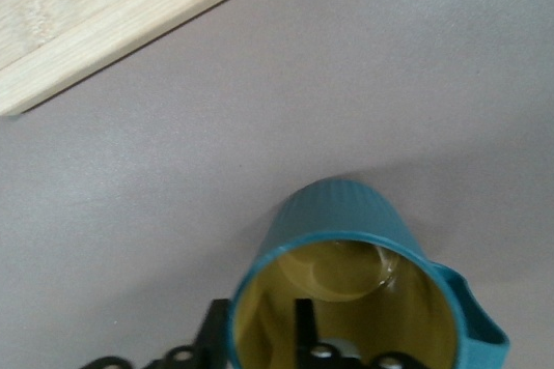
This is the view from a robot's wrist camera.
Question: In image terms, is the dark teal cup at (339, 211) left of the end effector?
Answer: no

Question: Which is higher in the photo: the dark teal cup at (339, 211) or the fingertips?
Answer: the dark teal cup at (339, 211)

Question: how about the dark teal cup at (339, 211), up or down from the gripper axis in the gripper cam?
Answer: up

